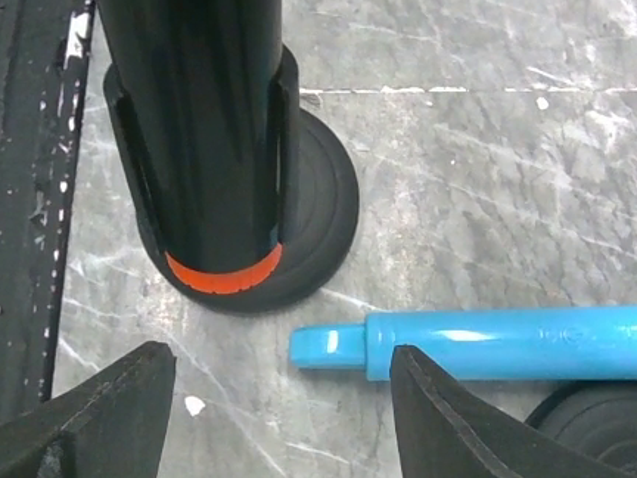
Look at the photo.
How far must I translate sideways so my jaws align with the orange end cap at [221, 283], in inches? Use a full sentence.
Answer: Taken left-right from the claw, the orange end cap at [221, 283] is located 0.7 in left.
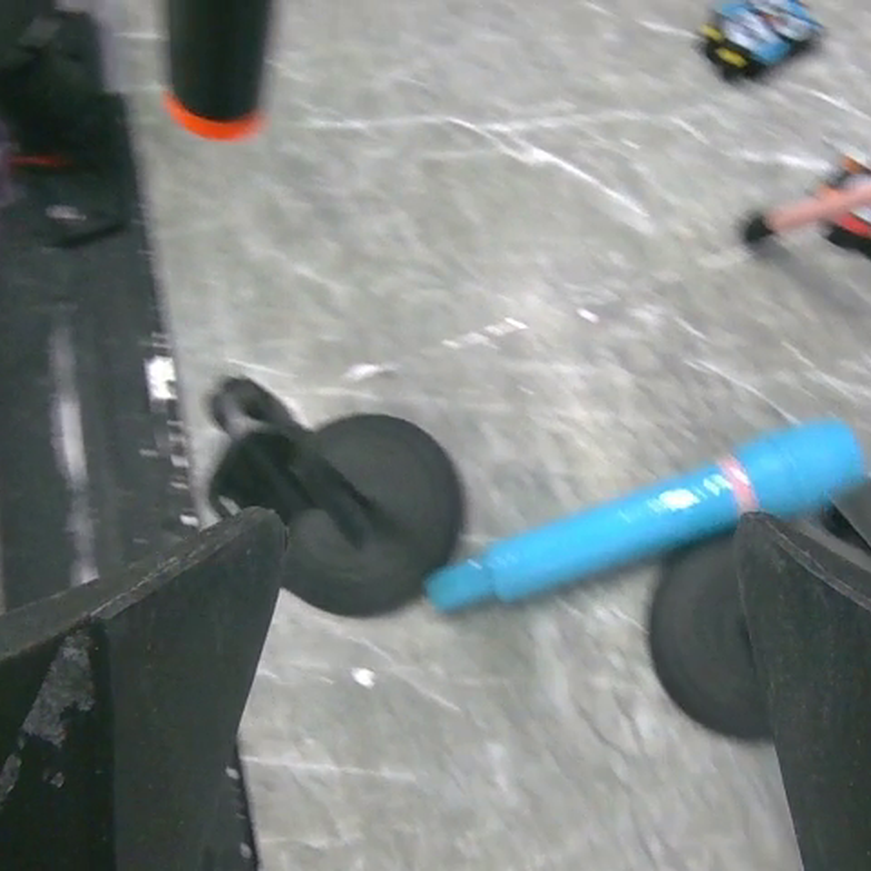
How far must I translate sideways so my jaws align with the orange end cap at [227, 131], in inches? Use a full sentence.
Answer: Taken left-right from the claw, the orange end cap at [227, 131] is located 4.0 in left.
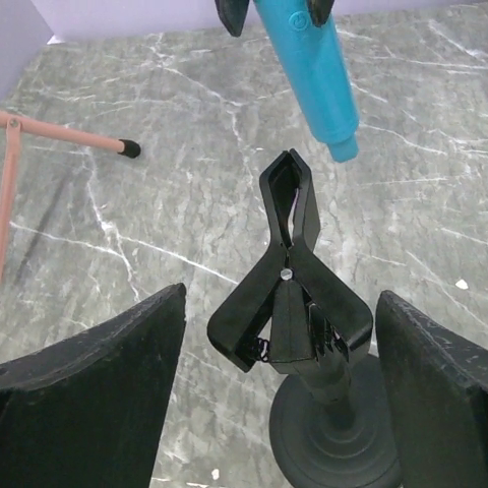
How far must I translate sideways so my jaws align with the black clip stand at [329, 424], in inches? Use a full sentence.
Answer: Taken left-right from the claw, the black clip stand at [329, 424] is located 1.1 in right.
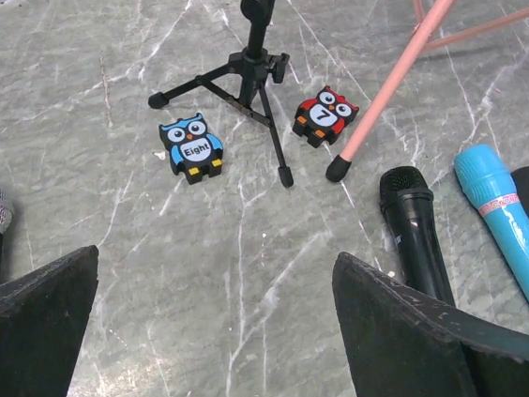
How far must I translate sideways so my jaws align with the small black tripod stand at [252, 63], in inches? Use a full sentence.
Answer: Taken left-right from the claw, the small black tripod stand at [252, 63] is located 1.0 in right.
